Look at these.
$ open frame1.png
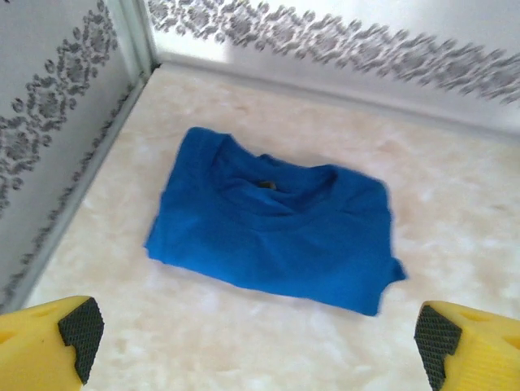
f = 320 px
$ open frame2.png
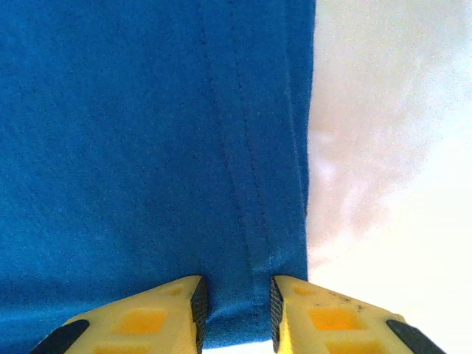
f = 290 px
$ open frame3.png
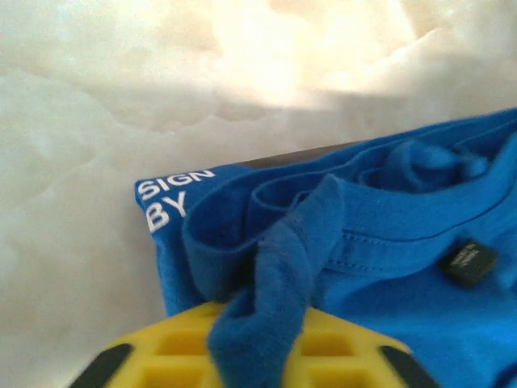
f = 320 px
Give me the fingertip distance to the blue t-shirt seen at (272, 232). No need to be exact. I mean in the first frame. 23 centimeters.
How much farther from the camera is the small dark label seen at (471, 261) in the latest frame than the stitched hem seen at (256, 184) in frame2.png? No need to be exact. 3 centimeters.
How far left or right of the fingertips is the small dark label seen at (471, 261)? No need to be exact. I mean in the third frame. 8 centimeters to the right.
